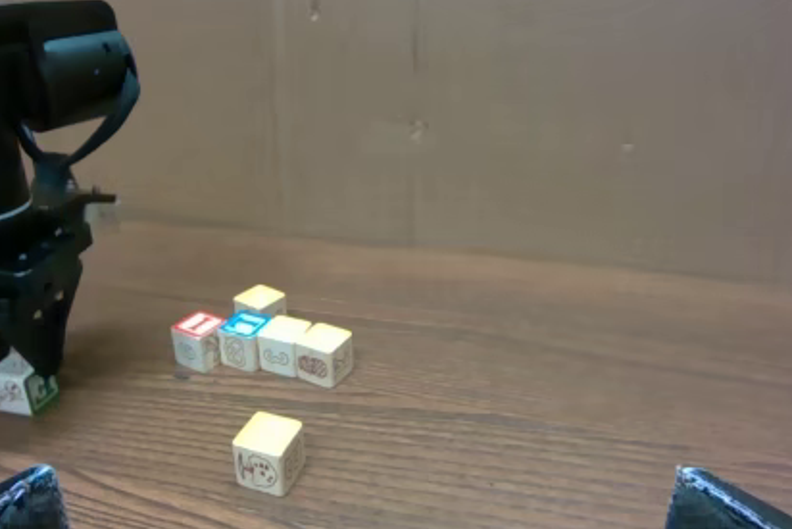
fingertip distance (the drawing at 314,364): 13.3 in
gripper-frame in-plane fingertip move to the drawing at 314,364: left 1.4 in and down 6.5 in
